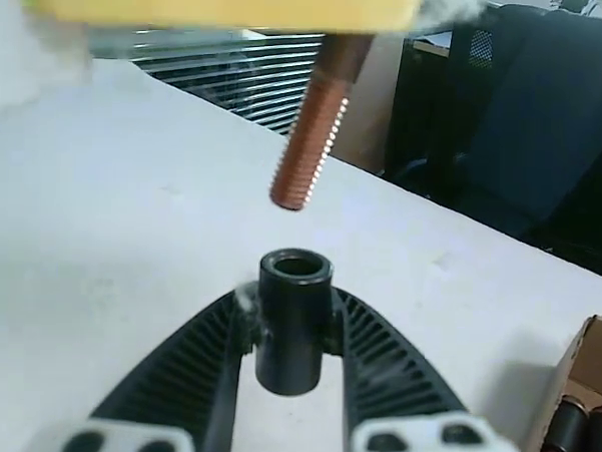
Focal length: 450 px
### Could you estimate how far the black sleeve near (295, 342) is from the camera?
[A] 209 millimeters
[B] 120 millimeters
[B]

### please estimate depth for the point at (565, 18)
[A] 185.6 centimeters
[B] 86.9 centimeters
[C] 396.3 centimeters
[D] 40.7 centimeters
[D]

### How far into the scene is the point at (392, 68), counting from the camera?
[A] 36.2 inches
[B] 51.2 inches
[B]

